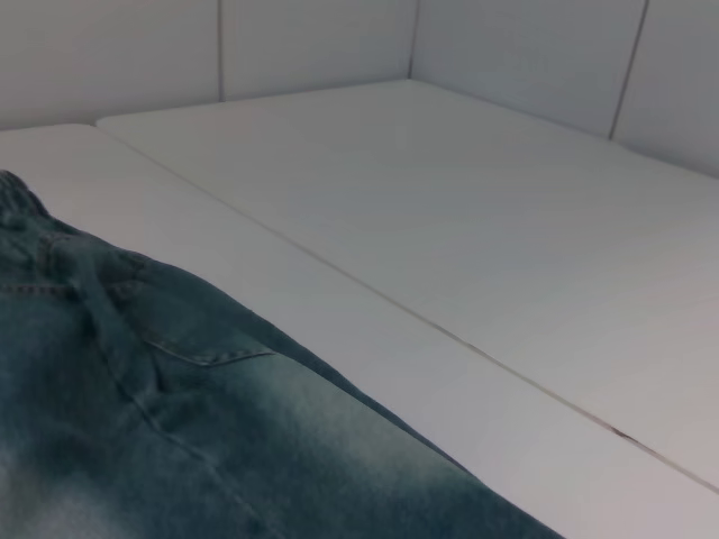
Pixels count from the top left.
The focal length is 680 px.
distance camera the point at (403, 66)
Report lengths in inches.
47.4

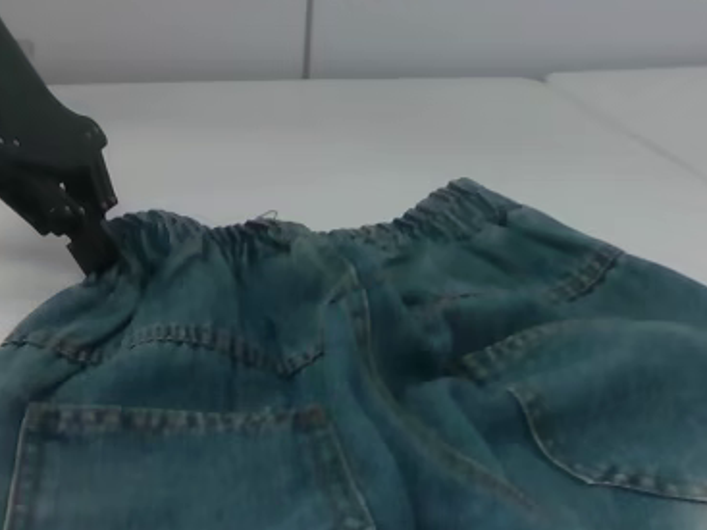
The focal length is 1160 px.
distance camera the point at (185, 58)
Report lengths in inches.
35.6

